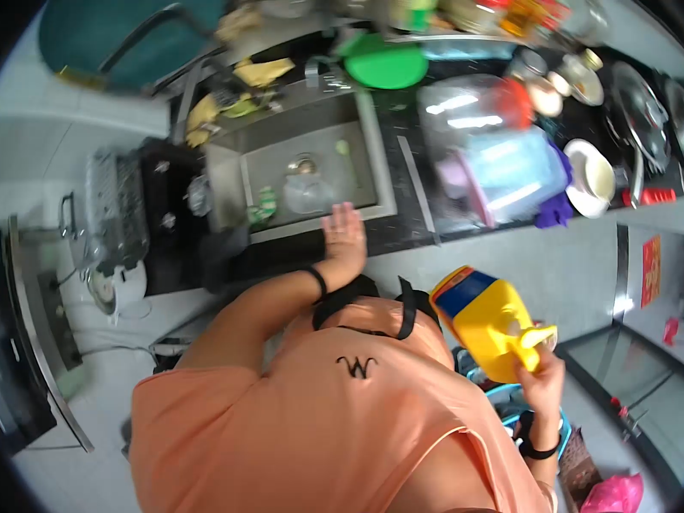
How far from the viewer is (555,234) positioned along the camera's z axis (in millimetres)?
1176

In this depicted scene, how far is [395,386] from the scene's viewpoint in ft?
0.642

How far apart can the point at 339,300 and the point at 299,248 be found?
21.2 centimetres

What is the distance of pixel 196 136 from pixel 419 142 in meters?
0.619

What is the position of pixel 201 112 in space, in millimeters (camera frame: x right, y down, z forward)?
(-426, -427, 617)

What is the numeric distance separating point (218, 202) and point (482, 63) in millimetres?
850

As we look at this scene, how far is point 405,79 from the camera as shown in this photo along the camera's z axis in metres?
0.453

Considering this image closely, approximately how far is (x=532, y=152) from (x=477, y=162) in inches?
5.76

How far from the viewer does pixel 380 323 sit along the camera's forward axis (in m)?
0.436

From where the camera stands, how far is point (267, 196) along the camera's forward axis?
0.790 metres

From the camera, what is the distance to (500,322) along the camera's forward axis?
1.044ft

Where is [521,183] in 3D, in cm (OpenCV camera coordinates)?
(38.6, -16.0, 45.4)

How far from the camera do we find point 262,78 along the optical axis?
49.0 cm

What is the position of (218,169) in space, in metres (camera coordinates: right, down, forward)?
(-0.373, -0.259, 0.696)

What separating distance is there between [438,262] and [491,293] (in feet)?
3.236

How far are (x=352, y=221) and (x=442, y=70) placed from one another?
1.441 feet

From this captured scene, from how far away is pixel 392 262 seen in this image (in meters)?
1.498

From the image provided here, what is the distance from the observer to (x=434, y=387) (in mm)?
236
